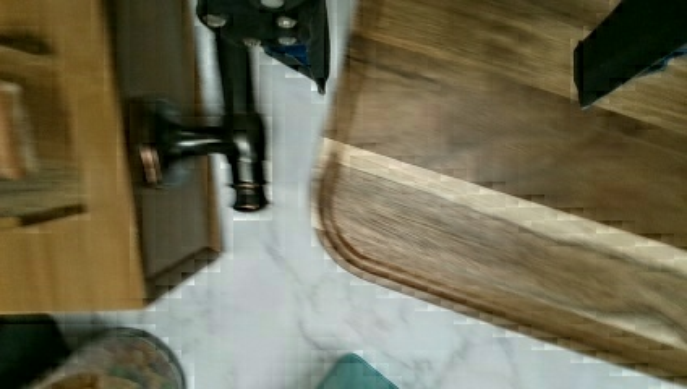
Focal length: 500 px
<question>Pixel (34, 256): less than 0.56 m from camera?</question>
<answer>yes</answer>
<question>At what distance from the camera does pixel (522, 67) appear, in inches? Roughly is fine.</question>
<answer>13</answer>
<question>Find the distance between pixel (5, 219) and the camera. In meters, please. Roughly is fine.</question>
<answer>0.20</answer>
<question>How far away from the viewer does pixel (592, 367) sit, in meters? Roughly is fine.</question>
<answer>0.37</answer>
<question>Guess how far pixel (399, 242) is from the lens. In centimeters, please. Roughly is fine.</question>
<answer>35</answer>
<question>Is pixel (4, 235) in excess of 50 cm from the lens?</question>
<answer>no</answer>
